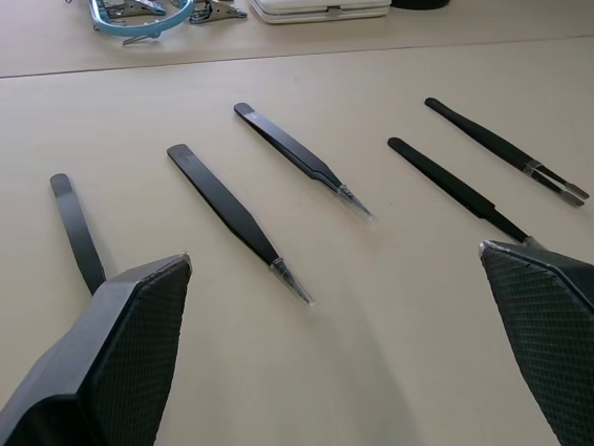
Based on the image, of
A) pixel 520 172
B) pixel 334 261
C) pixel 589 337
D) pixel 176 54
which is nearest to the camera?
pixel 589 337

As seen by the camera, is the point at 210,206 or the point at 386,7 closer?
the point at 210,206

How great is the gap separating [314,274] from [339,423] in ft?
0.196

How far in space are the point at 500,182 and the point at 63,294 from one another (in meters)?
0.215

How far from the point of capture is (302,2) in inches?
13.76

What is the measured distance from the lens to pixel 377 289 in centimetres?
16.9

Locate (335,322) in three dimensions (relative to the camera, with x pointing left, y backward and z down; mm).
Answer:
(-15, -158, 38)

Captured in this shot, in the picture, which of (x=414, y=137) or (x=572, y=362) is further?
(x=414, y=137)

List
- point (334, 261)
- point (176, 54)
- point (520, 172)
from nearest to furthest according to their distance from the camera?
1. point (334, 261)
2. point (520, 172)
3. point (176, 54)

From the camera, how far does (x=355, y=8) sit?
14.37 inches

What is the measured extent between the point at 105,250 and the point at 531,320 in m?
0.159

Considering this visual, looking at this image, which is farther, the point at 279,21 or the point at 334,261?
the point at 279,21

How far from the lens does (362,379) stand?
14.3 cm

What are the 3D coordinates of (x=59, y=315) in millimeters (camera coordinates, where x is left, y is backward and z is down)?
(88, -152, 34)

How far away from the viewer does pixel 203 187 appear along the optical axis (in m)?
0.204

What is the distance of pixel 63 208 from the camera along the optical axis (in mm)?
189

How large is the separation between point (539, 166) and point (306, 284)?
6.06 inches

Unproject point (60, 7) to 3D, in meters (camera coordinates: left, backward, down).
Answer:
(0.214, -0.371, -0.195)

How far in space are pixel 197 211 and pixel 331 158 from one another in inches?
3.10

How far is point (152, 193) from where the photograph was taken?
20.2 centimetres

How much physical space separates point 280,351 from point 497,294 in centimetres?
8.0

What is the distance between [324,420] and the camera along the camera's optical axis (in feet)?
0.433

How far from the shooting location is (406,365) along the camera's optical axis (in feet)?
0.480
